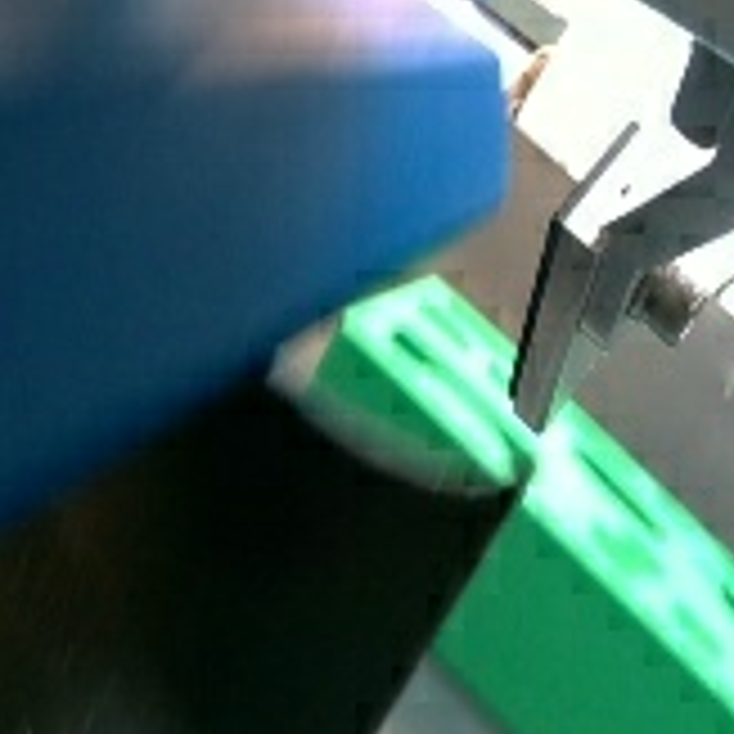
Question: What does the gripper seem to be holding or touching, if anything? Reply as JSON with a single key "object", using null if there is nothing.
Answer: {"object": "green slotted block"}

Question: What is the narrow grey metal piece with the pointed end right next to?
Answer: The green slotted block

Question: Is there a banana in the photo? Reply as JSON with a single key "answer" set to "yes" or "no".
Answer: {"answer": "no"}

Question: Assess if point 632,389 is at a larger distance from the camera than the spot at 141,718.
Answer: Yes

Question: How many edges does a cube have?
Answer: A cube has twelve edges.

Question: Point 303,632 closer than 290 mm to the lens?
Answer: Yes

